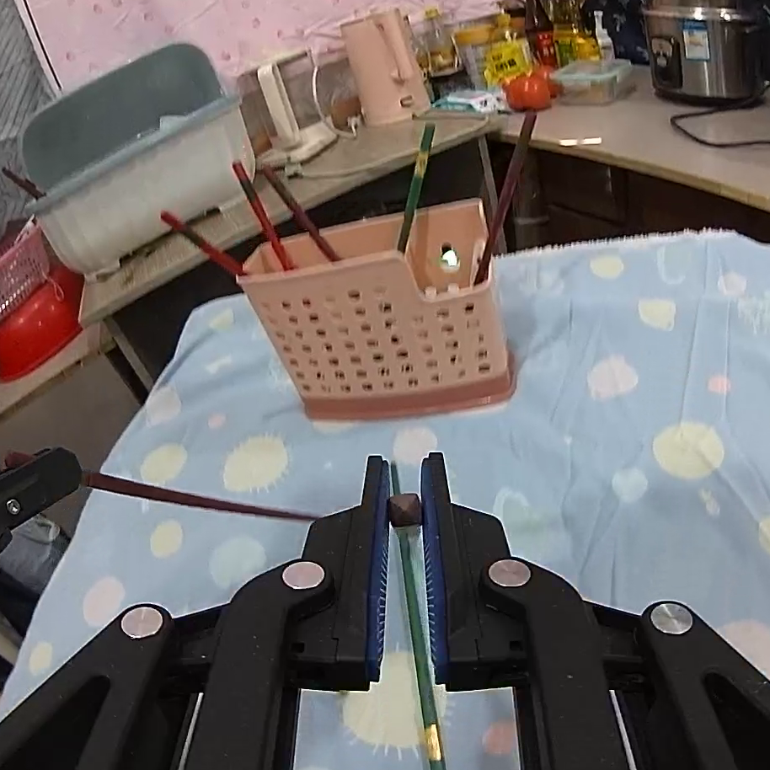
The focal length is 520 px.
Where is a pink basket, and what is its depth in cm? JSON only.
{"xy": [377, 331], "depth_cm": 38.1}
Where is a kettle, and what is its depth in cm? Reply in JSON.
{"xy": [387, 72], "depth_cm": 97.1}
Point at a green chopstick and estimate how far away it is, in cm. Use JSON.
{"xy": [425, 149], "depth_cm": 35.0}
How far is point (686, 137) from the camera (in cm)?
69.7
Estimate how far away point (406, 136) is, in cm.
91.3
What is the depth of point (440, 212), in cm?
38.0
